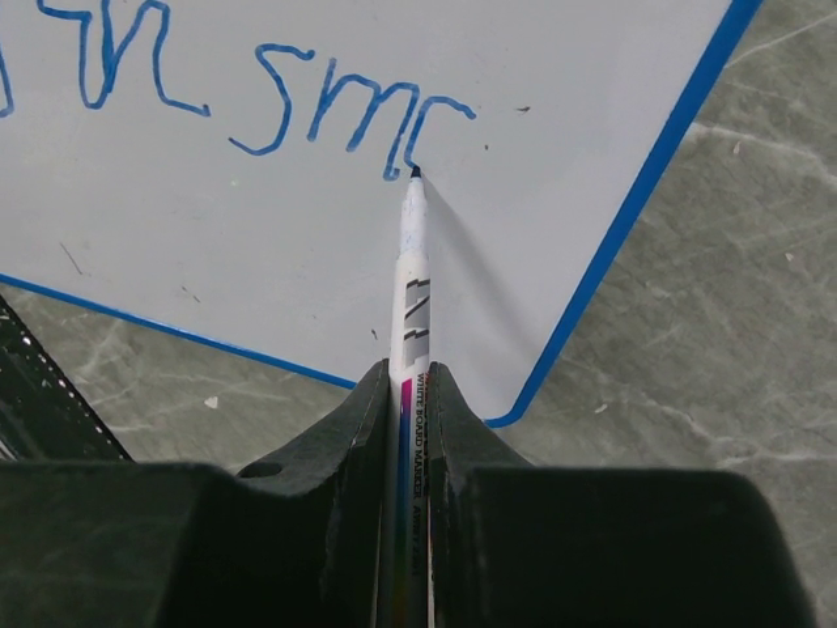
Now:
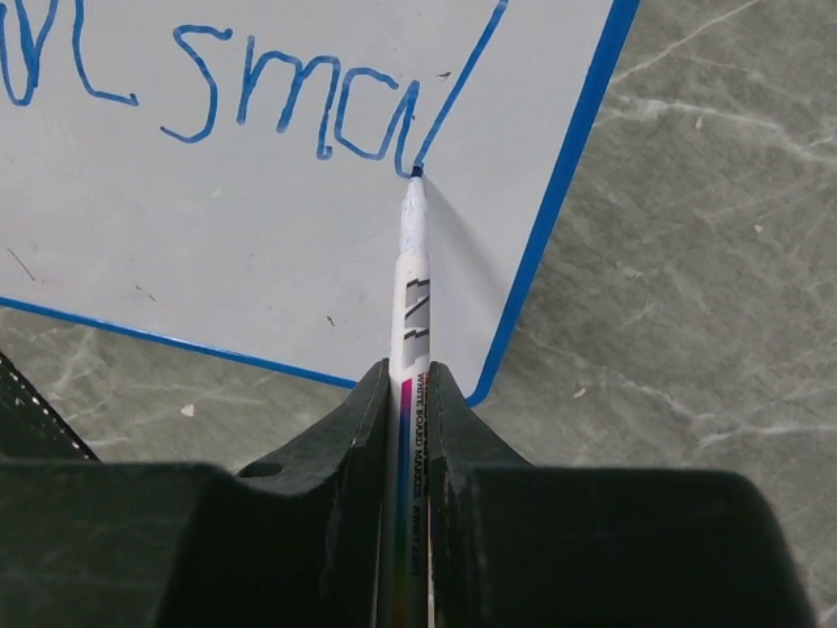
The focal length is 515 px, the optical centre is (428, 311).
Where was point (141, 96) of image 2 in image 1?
[214, 107]
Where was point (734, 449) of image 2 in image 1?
[750, 473]
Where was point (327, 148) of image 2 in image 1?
[395, 170]
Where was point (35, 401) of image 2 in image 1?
[62, 383]
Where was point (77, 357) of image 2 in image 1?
[105, 343]
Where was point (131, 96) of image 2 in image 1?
[204, 106]
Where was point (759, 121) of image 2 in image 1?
[797, 150]
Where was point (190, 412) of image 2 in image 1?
[213, 404]
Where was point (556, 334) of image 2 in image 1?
[581, 349]
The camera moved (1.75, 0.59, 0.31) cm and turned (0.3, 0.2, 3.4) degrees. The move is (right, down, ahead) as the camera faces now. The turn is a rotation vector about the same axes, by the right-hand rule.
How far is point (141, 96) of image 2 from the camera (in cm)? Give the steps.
Same point in image 1: (214, 107)
Lens distortion: small
Corrected for the turn = (214, 107) rotated by (-0.3, -0.2, -3.4) degrees = (201, 123)
Disparity in x = 201 - 141 = 60 px
Pixels from centre = 201 - 428 = -227 px
Depth = (focal length * move right - pixels from centre * move ahead) / disparity = (515 * 1.75 - (-227) * 0.31) / 60 = (901.25 - (-70.37)) / 60 = 971.62 / 60 = 16.2 cm
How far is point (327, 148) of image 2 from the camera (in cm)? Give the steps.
Same point in image 1: (395, 170)
Lens distortion: small
Corrected for the turn = (395, 170) rotated by (-0.3, -0.2, -3.4) degrees = (385, 175)
Disparity in x = 385 - 327 = 58 px
Pixels from centre = 385 - 428 = -43 px
Depth = (focal length * move right - pixels from centre * move ahead) / disparity = (515 * 1.75 - (-43) * 0.31) / 58 = (901.25 - (-13.33)) / 58 = 914.58 / 58 = 15.8 cm
